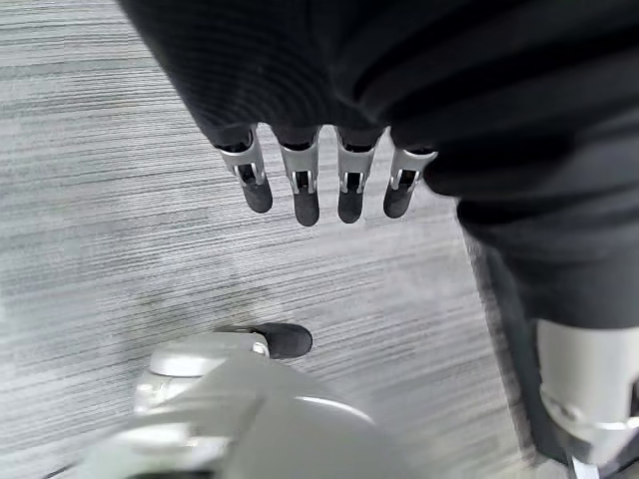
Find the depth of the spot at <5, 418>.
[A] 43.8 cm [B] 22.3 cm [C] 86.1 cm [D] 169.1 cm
A
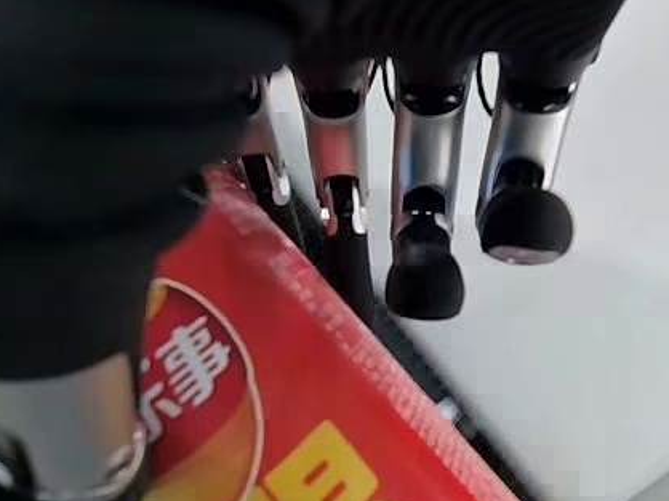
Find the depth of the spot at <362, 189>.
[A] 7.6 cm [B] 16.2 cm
B
